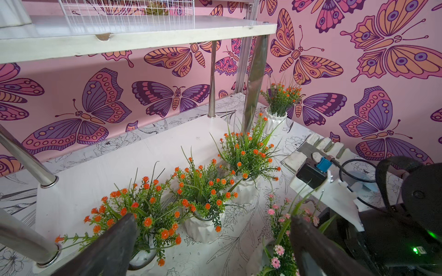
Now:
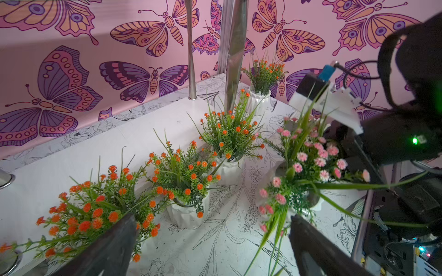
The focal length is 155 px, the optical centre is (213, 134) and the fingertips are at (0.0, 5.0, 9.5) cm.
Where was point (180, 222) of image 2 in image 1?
[196, 234]
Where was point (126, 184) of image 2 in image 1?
[155, 194]
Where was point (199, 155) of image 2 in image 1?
[217, 171]
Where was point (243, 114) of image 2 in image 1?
[260, 136]
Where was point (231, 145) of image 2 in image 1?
[248, 165]
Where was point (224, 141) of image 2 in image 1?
[241, 161]
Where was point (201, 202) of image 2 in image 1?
[218, 217]
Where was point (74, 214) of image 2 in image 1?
[110, 216]
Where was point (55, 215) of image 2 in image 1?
[97, 215]
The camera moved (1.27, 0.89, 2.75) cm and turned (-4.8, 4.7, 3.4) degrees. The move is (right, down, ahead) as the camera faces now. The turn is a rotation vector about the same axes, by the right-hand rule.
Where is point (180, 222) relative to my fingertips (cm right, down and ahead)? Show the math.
In image 1: (196, 234)
Lens distortion: small, but non-square pixels can throw off triangulation
Depth ≈ 29.1 cm
Right of the camera ≈ -6.2 cm
Down from the camera ≈ 15.3 cm
From the fingertips = (right, down, depth) - fingertips = (-6.2, 15.3, 29.1) - (0.0, 5.0, 9.5) = (-6.2, 10.3, 19.6) cm
Would closing now pinch that exact spot? no
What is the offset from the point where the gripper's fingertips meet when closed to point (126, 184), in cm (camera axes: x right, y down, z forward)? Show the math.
In image 1: (155, 194)
Lens distortion: small
With the camera's turn undone = (155, 194) rotated by (4.8, -4.7, -3.4) degrees = (145, 185)
Shift in x = 145 - 126 = 19 px
Pixels from centre = 145 - 213 = -68 px
Depth = (focal length * move right - pixels from centre * move ahead) / shift = (155 * 1.27 - (-68) * 2.75) / 19 = (196.85 - (-187)) / 19 = 383.85 / 19 = 20.2 cm
Right of the camera ≈ -11.3 cm
Down from the camera ≈ 6.1 cm
From the fingertips = (right, down, depth) - fingertips = (-11.3, 6.1, 20.2) - (0.0, 5.0, 9.5) = (-11.3, 1.1, 10.7) cm
Would closing now pinch that exact spot? no
